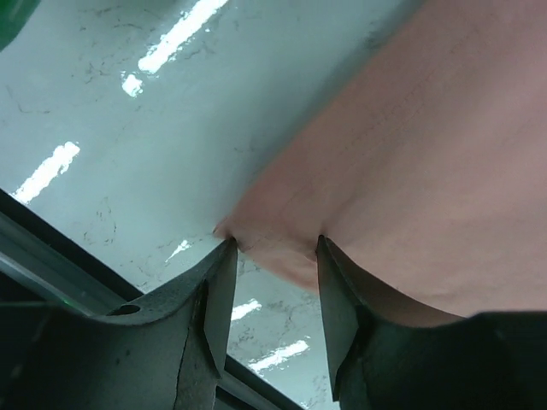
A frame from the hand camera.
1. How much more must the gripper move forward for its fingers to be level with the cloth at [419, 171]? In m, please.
0.014
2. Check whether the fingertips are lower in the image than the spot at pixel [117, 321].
no
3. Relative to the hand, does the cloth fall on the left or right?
right
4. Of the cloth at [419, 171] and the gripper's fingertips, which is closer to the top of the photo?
the cloth at [419, 171]
